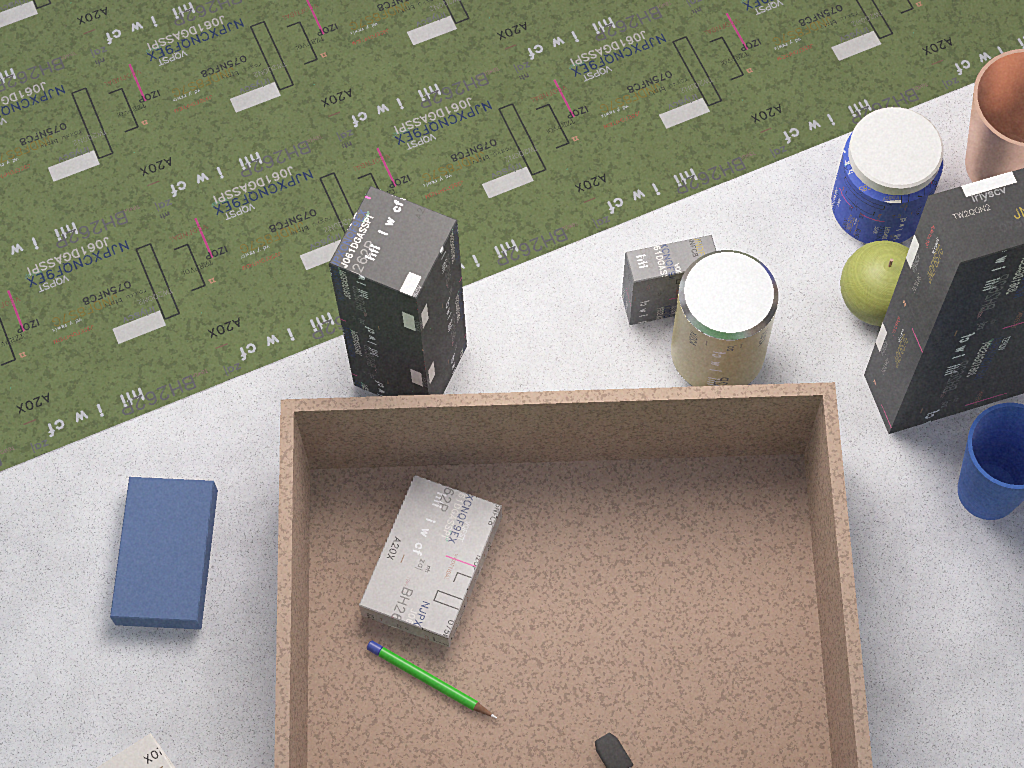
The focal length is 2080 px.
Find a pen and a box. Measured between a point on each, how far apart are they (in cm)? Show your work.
Pen: pixel (427, 678), depth ≈ 152.7 cm
Box: pixel (431, 561), depth ≈ 154.2 cm
Offset across the image ≈ 8.5 cm
Depth offset = 154.2 − 152.7 = 1.5 cm
Distance = √(offset across the image² + depth offset²) = √(8.5² + 1.5²) = 8.6 cm
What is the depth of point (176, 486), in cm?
157.6
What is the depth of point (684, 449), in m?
1.585
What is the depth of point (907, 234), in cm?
165.9
